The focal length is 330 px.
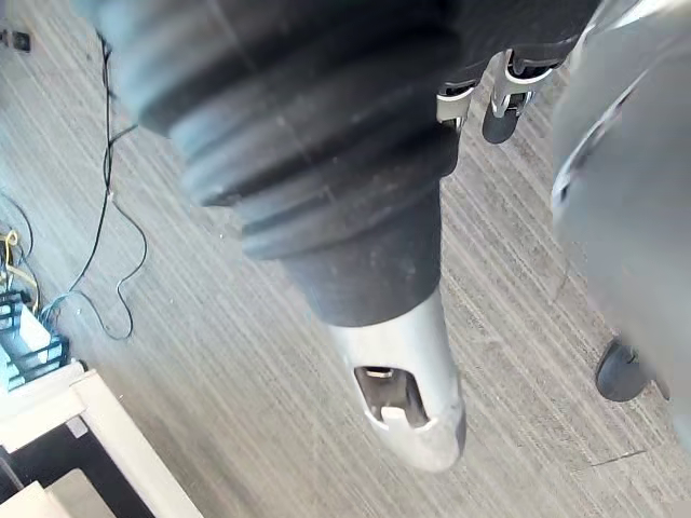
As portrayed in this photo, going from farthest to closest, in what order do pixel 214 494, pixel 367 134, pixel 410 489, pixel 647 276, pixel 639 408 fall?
pixel 214 494 > pixel 410 489 > pixel 639 408 > pixel 647 276 > pixel 367 134

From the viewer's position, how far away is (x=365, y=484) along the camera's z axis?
804 millimetres

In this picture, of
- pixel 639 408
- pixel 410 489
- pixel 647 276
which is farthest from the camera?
pixel 410 489

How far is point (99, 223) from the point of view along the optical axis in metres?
0.955

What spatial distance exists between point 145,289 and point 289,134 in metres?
1.058

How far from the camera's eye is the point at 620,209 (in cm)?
12.5

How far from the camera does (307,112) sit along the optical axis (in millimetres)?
48

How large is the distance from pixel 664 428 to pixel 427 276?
0.734 meters

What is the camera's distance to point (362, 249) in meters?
0.059

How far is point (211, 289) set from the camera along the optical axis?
0.845 m

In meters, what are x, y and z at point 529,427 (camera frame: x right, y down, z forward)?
(0.356, 0.294, 0.610)

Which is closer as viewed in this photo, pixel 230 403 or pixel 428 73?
pixel 428 73

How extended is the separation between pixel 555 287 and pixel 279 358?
23.87 inches

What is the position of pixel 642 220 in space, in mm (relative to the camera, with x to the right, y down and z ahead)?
(107, -18, 114)

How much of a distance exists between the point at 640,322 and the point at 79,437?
1.604 meters

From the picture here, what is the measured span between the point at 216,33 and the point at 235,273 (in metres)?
0.790

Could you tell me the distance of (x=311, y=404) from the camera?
809 millimetres

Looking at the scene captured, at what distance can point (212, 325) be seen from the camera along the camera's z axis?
2.875 ft

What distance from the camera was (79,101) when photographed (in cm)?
87.1

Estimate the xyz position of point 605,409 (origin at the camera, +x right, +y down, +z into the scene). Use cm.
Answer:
(45.2, 23.6, 55.1)

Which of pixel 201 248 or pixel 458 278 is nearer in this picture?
pixel 458 278

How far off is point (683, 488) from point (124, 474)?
61.19 inches

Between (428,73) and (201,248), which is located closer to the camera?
(428,73)
